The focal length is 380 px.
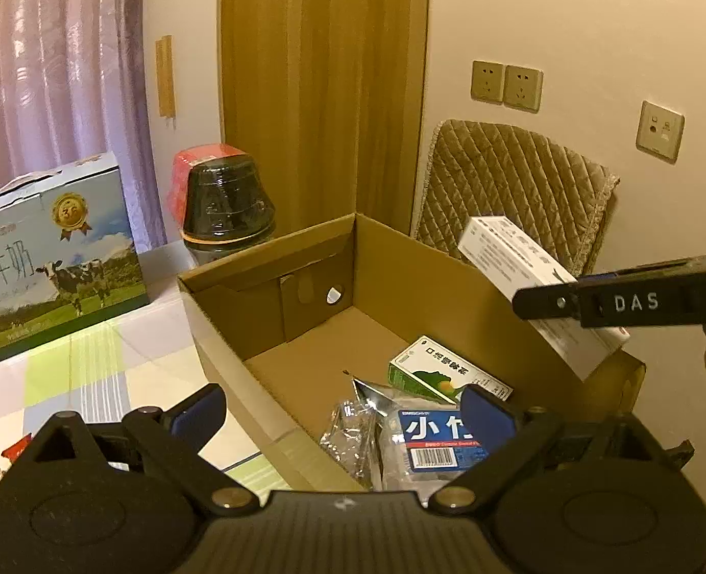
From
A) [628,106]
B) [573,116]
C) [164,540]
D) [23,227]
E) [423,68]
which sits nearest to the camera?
[164,540]

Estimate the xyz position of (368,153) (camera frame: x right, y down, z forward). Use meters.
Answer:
(0.035, -0.300, 0.825)

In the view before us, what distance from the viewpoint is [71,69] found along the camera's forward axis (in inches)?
33.34

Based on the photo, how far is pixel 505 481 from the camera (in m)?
0.064

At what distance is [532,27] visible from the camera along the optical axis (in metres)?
0.561

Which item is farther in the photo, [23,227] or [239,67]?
[239,67]

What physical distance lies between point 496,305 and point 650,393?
61.2 centimetres

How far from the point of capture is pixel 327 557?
1.80 inches

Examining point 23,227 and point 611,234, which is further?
point 611,234

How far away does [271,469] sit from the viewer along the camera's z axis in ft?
0.974

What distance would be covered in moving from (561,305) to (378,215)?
786mm

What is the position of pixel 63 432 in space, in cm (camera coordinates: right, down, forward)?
(-7.3, 3.6, 7.0)

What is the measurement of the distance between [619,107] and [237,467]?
0.774 metres

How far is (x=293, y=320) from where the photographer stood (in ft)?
1.383

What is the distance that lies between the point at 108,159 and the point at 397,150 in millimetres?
661

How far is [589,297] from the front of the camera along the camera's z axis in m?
0.142

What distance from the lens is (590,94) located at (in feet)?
1.747

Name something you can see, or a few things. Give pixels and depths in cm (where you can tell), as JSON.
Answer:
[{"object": "open brown corrugated cardboard box", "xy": [269, 358], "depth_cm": 40.4}, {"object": "glossy blue label", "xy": [432, 438]}, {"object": "crinkled silvery foil wrapper", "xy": [351, 425], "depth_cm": 25.0}]
